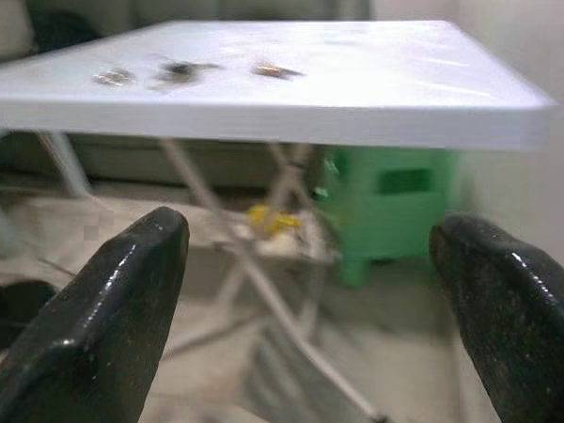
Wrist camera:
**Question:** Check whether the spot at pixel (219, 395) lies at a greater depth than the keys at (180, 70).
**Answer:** yep

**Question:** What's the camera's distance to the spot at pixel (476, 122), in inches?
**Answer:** roughly 14.8 in

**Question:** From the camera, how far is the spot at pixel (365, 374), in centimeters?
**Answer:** roughly 92.2 cm

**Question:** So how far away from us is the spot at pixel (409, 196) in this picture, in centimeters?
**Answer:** roughly 103.4 cm

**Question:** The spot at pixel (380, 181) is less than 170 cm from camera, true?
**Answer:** yep

